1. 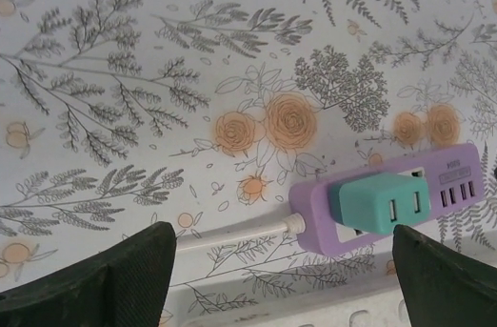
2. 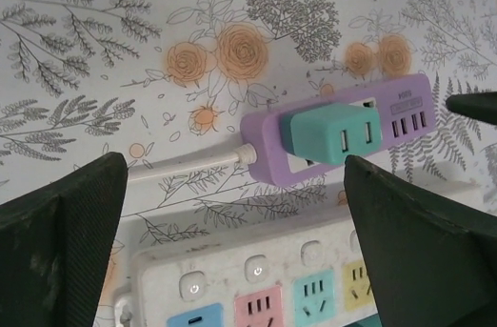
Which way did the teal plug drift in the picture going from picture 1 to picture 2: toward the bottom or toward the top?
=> toward the top
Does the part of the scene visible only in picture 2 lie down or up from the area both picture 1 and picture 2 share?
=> down
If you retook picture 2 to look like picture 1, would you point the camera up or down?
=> up
